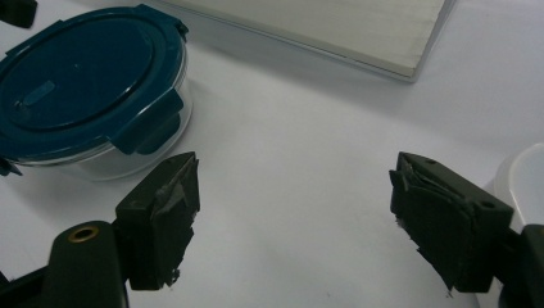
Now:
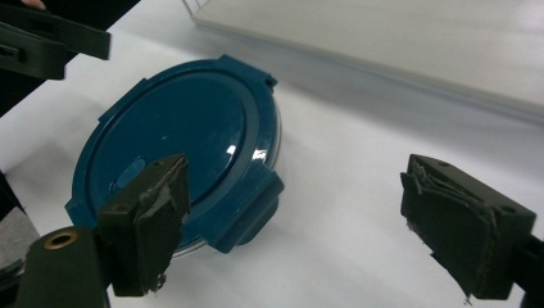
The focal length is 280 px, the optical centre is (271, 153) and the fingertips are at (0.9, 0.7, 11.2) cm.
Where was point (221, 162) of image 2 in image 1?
[129, 80]
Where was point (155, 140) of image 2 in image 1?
[67, 68]
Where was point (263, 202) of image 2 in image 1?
[164, 114]
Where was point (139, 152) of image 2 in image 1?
[49, 77]
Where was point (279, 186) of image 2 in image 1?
[178, 103]
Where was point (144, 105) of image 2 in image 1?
[59, 42]
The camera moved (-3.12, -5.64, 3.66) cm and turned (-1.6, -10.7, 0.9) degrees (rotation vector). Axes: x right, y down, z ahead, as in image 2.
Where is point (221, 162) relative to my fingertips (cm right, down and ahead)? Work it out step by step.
Match in image 1: (129, 80)
Lens distortion: small
With the camera's turn undone = (129, 80) rotated by (1.6, 10.7, -0.9) degrees = (188, 79)
Disparity in y = 79 − 162 = -83 px
Pixels from centre = 79 − 153 = -74 px
Depth = (focal length × move down − pixels from centre × move ahead) ÷ disparity = (280 × (-5.64) − (-74) × 3.66) ÷ (-83) = (-1579.2 − (-270.84)) ÷ (-83) = -1308.36 ÷ (-83) = 15.8 cm
Right of the camera = (x − centre x) × depth ÷ focal length = (221 − 271) × 15.8 ÷ 280 = -2.8 cm
Down from the camera = (y − centre y) × depth ÷ focal length = (162 − 153) × 15.8 ÷ 280 = 0.5 cm
From the fingertips = (right, down, depth) − fingertips = (-2.8, 0.5, 15.8) − (0.9, 0.7, 11.2) = (-3.7, -0.2, 4.6) cm
Between the fingers? no
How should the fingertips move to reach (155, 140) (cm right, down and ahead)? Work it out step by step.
Match in image 1: (67, 68)
Lens distortion: small
With the camera's turn undone = (67, 68) rotated by (1.6, 10.7, -0.9) degrees = (136, 71)
Disparity in y = 71 − 140 = -69 px
Pixels from centre = 71 − 153 = -82 px
Depth = (focal length × move down − pixels from centre × move ahead) ÷ disparity = (280 × (-5.64) − (-82) × 3.66) ÷ (-69) = (-1579.2 − (-300.12)) ÷ (-69) = -1279.08 ÷ (-69) = 18.5 cm
Right of the camera = (x − centre x) × depth ÷ focal length = (155 − 271) × 18.5 ÷ 280 = -7.7 cm
Down from the camera = (y − centre y) × depth ÷ focal length = (140 − 153) × 18.5 ÷ 280 = -0.9 cm
From the fingertips = (right, down, depth) − fingertips = (-7.7, -0.9, 18.5) − (0.9, 0.7, 11.2) = (-8.6, -1.6, 7.3) cm
Between the fingers? no
